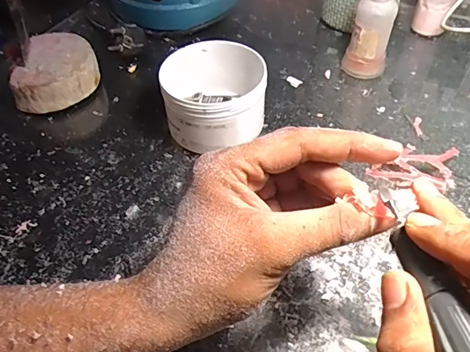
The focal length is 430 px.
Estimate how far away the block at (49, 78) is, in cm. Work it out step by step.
Endpoints: (10, 74), (100, 74)
True size ≈ 9.5 cm
Size in pixels = 100 − 10 = 90 px
Depth = focal length × true size ÷ size in pixels = 430 × 9.5 ÷ 90 = 45.4 cm
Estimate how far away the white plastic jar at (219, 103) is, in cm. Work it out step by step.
Endpoints: (212, 40), (212, 150)
True size ≈ 10.1 cm
Size in pixels = 150 − 40 = 110 px
Depth = focal length × true size ÷ size in pixels = 430 × 10.1 ÷ 110 = 39.5 cm
